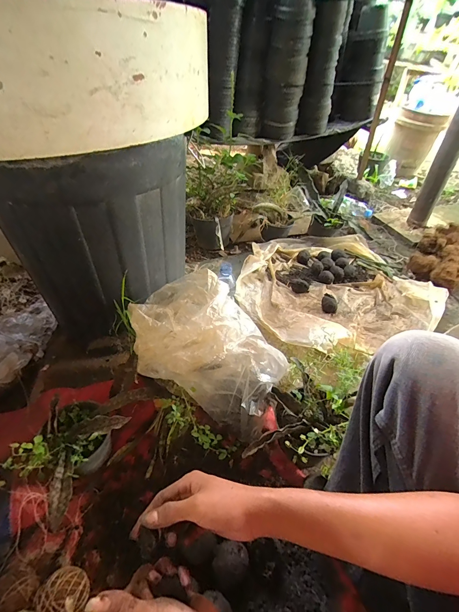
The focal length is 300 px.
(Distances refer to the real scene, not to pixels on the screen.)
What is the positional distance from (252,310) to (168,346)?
17.27 inches

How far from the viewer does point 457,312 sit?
1.036 m

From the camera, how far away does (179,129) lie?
503 millimetres

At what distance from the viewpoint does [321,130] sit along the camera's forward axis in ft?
5.077

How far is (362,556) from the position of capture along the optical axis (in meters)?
0.292

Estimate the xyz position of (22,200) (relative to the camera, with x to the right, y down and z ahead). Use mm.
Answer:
(-361, -185, 524)

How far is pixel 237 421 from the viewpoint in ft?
2.063

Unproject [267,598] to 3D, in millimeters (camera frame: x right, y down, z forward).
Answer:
(62, 468, 481)

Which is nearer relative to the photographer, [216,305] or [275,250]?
[216,305]

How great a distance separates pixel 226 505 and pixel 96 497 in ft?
1.363

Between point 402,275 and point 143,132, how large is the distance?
111.0 cm

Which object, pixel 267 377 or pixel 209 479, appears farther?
pixel 267 377

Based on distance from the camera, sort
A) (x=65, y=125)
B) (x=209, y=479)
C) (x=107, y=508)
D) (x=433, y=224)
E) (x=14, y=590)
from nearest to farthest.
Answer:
(x=209, y=479), (x=65, y=125), (x=14, y=590), (x=107, y=508), (x=433, y=224)

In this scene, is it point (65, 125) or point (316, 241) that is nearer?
point (65, 125)

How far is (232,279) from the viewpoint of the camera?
0.810 m

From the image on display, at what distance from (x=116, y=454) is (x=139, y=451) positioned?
0.047m

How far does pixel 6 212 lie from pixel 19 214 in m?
0.026

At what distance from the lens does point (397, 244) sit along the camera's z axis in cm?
134.9

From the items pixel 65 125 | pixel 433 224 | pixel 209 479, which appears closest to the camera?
pixel 209 479

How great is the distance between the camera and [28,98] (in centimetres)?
35.3

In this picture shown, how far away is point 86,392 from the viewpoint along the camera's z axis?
749 millimetres

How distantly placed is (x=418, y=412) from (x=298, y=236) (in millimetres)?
1194

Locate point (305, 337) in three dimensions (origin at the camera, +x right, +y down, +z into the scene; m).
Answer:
(0.207, 0.086, 0.818)
